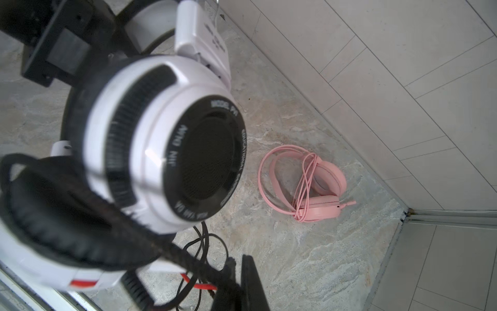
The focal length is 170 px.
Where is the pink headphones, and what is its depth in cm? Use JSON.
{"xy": [321, 173], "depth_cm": 44.2}
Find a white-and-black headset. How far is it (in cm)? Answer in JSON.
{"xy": [154, 126], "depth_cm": 6.7}
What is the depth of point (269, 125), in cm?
52.2
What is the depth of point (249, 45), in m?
0.557
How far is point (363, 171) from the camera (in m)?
0.577
